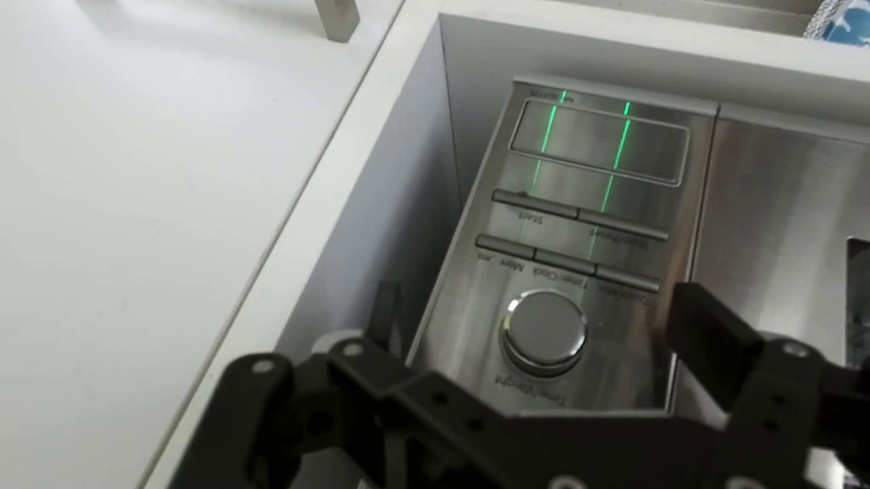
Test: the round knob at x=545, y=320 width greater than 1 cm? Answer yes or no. Yes
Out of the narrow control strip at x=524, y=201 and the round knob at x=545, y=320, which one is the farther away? The narrow control strip
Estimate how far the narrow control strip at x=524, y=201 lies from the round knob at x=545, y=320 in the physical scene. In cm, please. 5.7 cm
